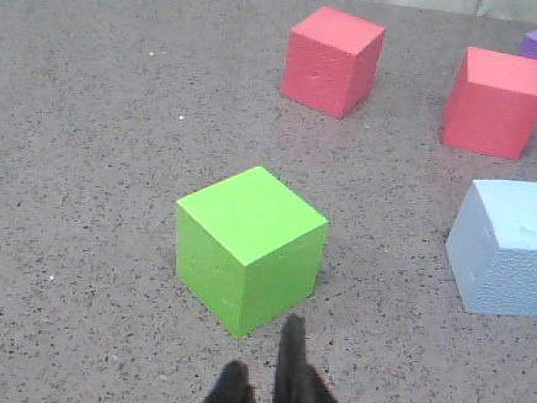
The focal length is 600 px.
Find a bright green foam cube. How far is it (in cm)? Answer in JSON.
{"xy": [249, 237], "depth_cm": 31.4}
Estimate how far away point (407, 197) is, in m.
0.45
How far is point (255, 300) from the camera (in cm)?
32.8
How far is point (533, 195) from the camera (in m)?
0.37
